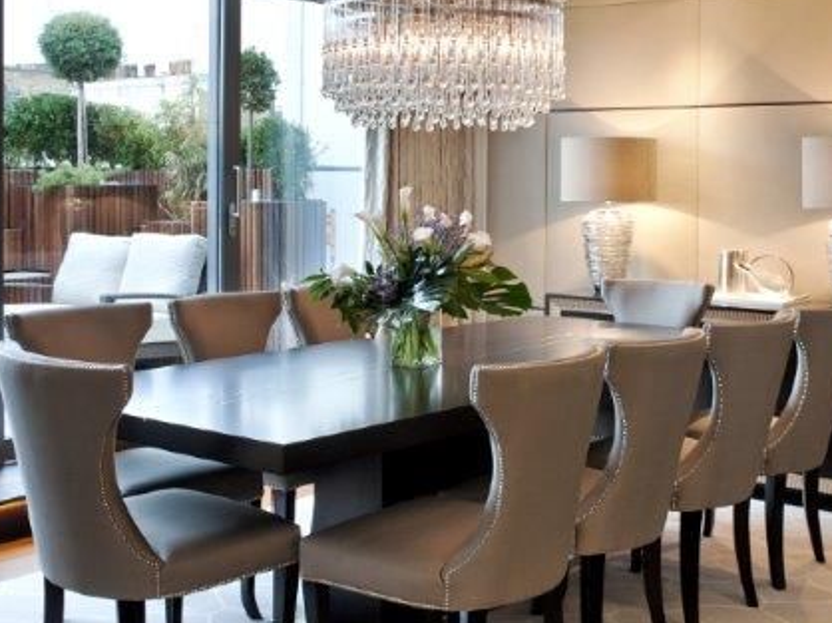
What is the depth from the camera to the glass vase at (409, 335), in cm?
425.4
